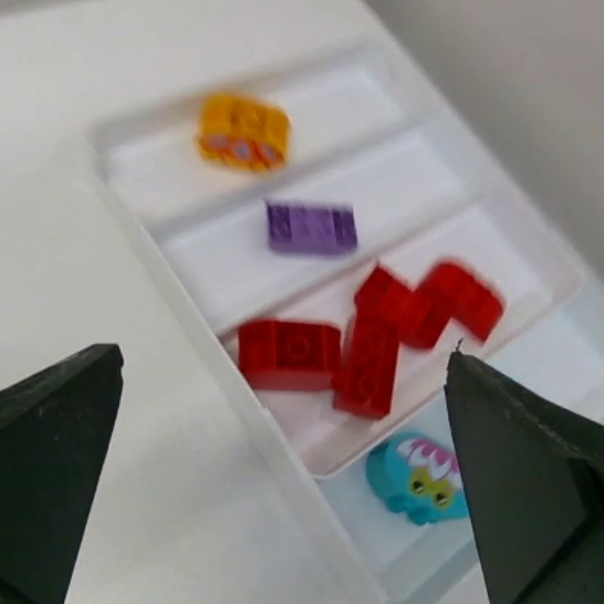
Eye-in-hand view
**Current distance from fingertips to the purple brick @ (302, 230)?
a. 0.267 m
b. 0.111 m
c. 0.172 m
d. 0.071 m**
a

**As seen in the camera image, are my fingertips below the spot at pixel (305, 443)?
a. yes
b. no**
b

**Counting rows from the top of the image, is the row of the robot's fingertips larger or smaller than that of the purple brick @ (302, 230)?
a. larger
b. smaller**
a

